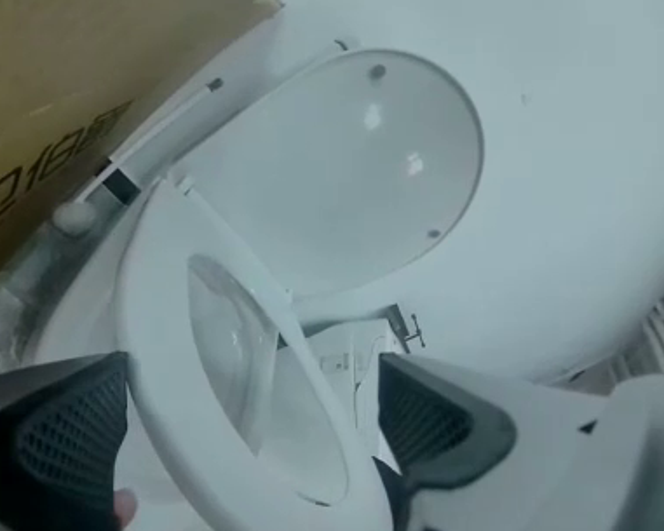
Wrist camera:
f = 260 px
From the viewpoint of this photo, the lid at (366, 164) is 34.4cm away.
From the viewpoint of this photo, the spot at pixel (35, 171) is 12.7cm away.
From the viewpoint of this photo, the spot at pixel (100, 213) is 51.7cm away.
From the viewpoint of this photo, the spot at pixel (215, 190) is 33.0cm away.
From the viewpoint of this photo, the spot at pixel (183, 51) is 20.7cm away.
